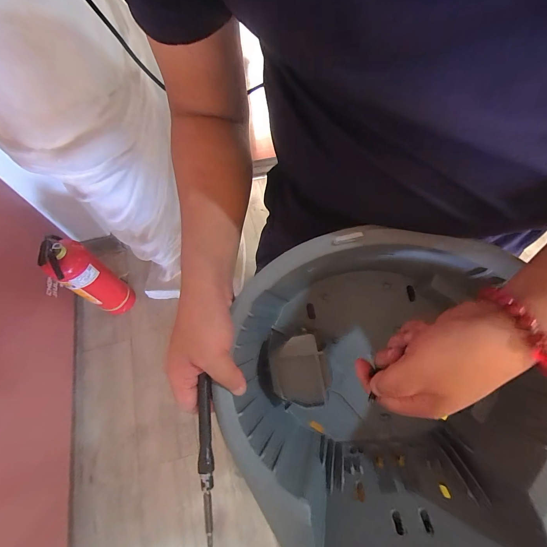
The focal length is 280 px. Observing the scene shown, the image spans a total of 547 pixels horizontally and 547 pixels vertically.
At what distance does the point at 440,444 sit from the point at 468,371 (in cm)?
18.0

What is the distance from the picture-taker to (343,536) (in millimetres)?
255

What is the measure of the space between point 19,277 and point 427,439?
1304mm

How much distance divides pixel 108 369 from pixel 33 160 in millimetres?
878

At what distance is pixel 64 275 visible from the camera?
80.3cm

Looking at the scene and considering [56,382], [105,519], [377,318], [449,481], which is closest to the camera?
[449,481]

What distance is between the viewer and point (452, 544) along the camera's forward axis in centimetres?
23.4

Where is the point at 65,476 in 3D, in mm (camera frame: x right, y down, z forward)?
(-800, 781, 1074)

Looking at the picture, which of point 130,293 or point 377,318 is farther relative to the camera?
point 130,293

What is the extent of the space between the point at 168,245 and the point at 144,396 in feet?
1.826

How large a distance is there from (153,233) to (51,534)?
1.150 m

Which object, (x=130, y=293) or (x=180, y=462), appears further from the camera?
(x=130, y=293)

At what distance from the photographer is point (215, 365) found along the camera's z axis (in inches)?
9.50

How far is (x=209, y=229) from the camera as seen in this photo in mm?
283

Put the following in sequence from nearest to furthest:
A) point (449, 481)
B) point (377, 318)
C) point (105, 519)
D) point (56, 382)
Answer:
point (449, 481) < point (377, 318) < point (105, 519) < point (56, 382)

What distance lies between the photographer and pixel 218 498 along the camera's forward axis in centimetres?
89.2

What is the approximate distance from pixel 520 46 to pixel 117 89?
0.596 meters

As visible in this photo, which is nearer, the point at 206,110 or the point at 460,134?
the point at 460,134

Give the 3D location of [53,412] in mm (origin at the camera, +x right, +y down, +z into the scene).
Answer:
(-814, 515, 1037)

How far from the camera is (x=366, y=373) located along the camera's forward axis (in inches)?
9.80

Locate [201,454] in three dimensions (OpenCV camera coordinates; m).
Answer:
(-0.063, 0.160, 0.247)

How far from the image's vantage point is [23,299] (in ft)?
3.260

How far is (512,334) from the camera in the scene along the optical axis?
17.6 cm
